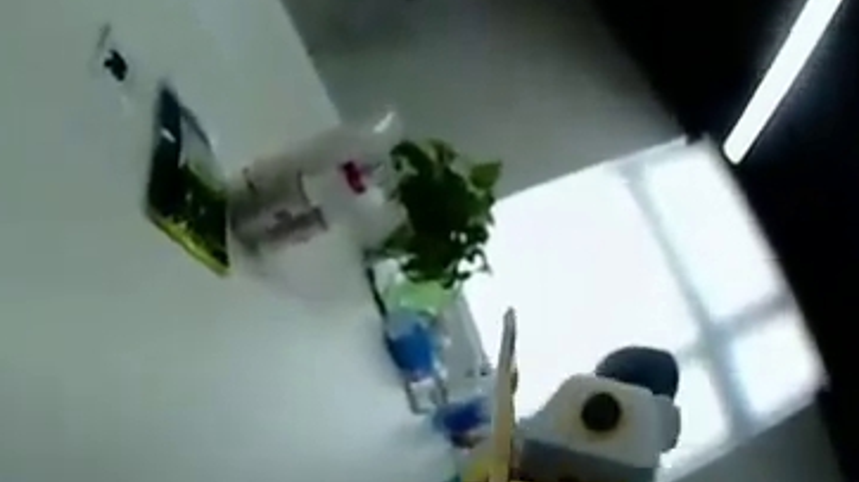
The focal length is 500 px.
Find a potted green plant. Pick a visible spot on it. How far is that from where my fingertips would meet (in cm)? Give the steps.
Where the fingertips would meet: pixel (480, 453), depth ~ 12.4 cm
Potted green plant: pixel (447, 193), depth ~ 115.7 cm
Forward = object depth - fingertip depth = 115.7 - 12.4 = 103.3 cm
Right of the fingertips ~ -9.8 cm
Down from the fingertips ~ -20.2 cm
Distance = sqrt(forward**2 + right**2 + down**2) = sqrt(103.3**2 + (-9.8)**2 + (-20.2)**2) = 105.7 cm
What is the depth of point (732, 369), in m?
2.451
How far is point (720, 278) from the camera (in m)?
2.607
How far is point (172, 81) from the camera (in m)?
0.369
